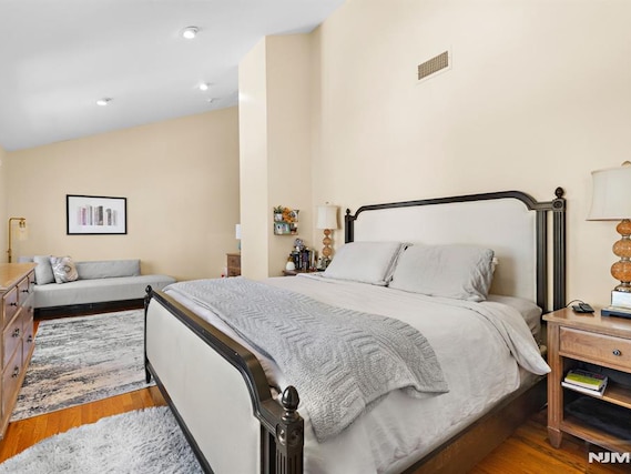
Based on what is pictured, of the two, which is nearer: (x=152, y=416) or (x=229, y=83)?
(x=152, y=416)

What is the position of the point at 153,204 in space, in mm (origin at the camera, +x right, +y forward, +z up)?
(-2851, 6055, 564)

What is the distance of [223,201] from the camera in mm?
6720

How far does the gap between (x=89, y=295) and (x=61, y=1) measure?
3793 millimetres

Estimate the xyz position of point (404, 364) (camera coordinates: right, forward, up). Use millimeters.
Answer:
(307, 1240, -444)

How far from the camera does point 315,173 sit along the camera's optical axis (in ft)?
13.9

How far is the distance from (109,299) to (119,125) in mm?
2705

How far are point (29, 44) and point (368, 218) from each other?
308cm

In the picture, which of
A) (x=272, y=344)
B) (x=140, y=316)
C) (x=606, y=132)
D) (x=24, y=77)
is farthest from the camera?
(x=140, y=316)

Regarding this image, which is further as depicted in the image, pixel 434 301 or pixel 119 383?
pixel 119 383

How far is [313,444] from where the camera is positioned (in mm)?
960

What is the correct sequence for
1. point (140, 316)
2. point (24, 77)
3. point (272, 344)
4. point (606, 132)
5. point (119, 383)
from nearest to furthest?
point (272, 344) → point (606, 132) → point (119, 383) → point (24, 77) → point (140, 316)

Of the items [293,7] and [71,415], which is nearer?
[71,415]

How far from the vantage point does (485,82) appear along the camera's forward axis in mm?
2570

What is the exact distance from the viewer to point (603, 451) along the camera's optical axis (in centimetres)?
183

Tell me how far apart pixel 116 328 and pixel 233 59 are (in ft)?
11.5

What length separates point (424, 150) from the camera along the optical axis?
300 centimetres

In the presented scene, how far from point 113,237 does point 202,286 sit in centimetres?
431

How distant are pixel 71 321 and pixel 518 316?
16.0ft

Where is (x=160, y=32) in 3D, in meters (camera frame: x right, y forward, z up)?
(-1.37, 3.03, 1.79)

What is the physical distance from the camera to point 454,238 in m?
2.72

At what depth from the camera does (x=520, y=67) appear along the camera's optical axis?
2.38 m

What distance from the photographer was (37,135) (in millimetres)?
4618
